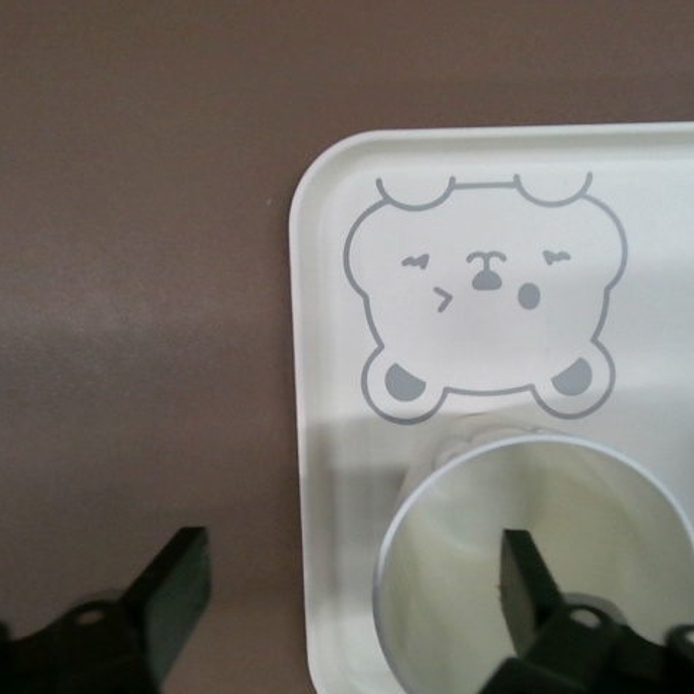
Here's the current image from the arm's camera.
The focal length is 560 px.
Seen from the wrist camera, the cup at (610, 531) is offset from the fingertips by 3 inches to the right.
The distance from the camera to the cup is 7 inches.
